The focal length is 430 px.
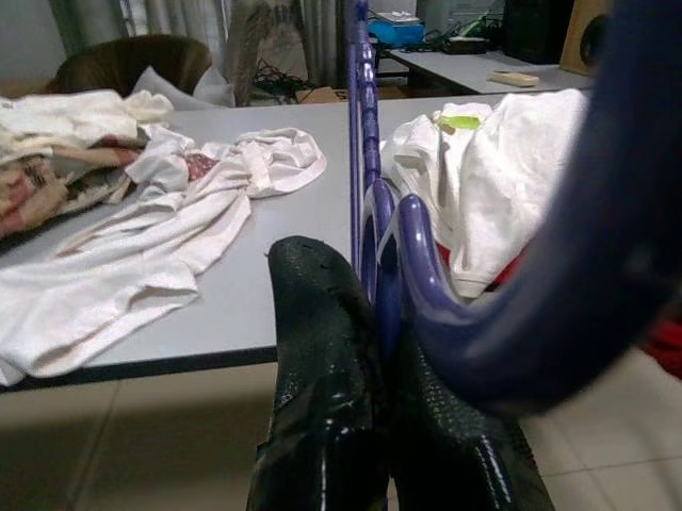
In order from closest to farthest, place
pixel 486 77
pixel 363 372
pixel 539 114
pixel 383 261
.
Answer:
1. pixel 363 372
2. pixel 383 261
3. pixel 539 114
4. pixel 486 77

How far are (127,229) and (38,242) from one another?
4.17 inches

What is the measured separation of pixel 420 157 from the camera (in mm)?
473

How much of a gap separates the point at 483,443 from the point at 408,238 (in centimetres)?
3.3

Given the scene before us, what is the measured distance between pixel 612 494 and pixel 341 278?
1.13 m

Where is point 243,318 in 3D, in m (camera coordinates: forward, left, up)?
(0.329, 0.073, -0.052)

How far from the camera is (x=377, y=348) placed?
6.8 centimetres

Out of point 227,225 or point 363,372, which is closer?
point 363,372

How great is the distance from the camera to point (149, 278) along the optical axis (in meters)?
0.35

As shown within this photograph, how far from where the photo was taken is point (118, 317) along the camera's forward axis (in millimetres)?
322

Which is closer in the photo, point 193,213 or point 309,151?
point 193,213

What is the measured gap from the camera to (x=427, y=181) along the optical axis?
454 millimetres

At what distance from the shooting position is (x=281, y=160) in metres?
0.58

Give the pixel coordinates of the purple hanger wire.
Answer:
[362, 160]

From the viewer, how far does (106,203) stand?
0.50 metres

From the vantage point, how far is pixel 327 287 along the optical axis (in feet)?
0.24

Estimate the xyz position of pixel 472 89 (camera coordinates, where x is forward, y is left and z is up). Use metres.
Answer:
(1.000, -0.316, 0.379)

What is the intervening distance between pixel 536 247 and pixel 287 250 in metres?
0.05
